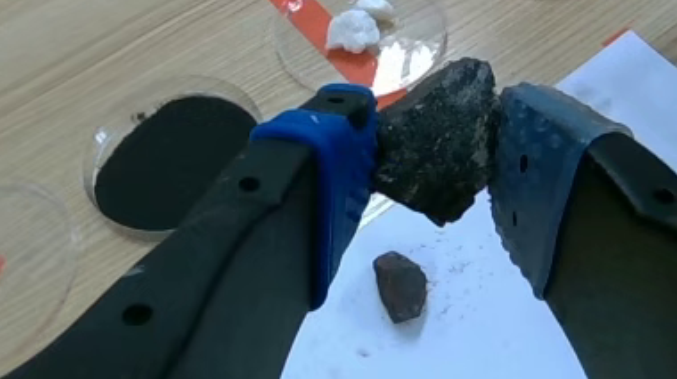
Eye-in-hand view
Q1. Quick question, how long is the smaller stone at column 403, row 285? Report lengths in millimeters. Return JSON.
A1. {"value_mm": 27}

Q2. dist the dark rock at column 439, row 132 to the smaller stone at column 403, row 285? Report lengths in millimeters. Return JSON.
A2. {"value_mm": 139}

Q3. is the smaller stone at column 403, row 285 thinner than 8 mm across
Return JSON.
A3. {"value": false}

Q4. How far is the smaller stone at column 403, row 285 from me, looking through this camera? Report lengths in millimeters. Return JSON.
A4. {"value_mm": 272}

